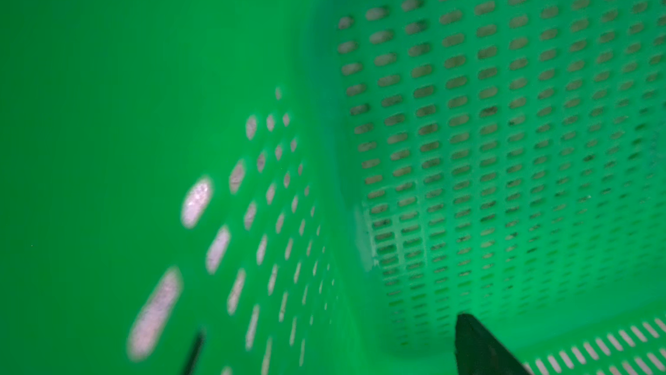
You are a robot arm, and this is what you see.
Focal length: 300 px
<question>How far is the bright green perforated basket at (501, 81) in front of your fingers, counting only the direction they point in inches? Answer in JSON.</question>
<answer>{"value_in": 2.1}</answer>
<question>Sideways move to line up with the bright green perforated basket, please. (in inches) Answer in JSON. Use signs: + is right.</question>
<answer>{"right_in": 2.4}</answer>
<question>Going by the picture from the wrist, should the gripper shift up or shift down to point at the bright green perforated basket? Answer in JSON.</question>
<answer>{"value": "up"}</answer>
